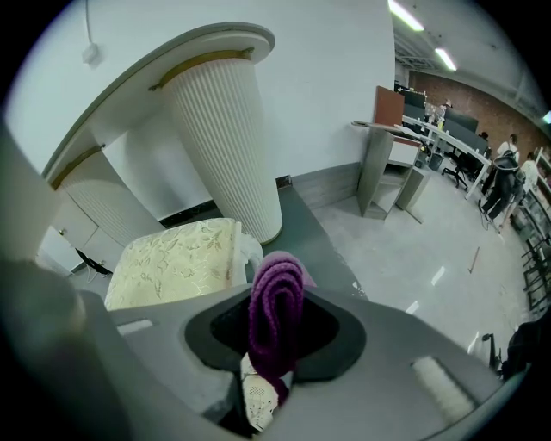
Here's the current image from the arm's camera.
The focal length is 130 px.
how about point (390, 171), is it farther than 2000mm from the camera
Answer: no
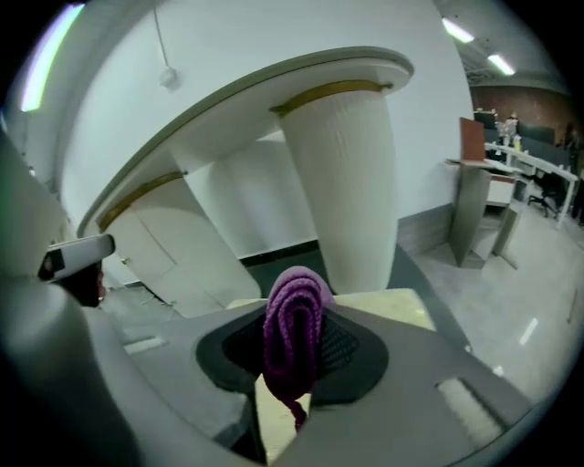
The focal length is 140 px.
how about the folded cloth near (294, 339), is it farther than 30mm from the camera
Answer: yes
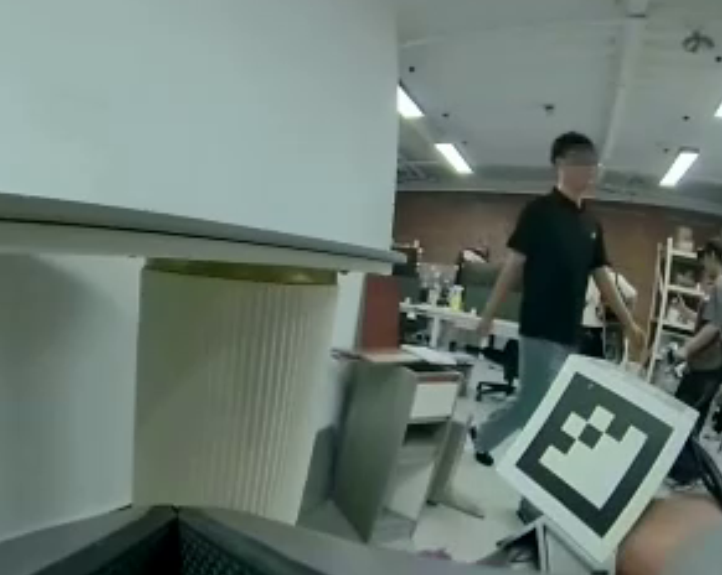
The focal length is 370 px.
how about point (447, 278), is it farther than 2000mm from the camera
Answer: yes
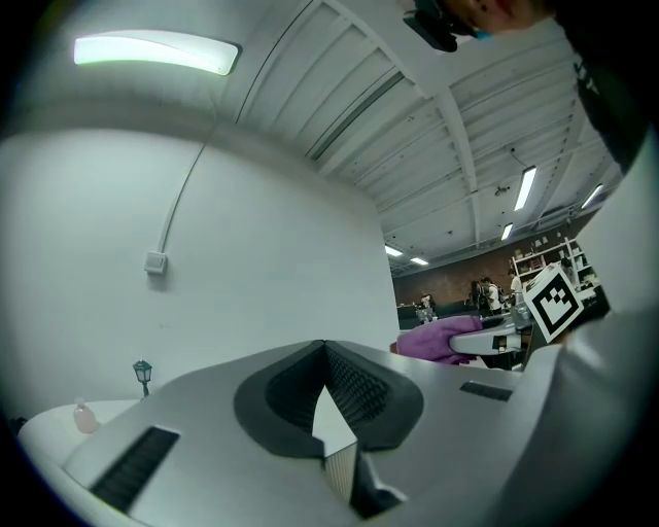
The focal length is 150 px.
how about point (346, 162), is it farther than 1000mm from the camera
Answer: yes
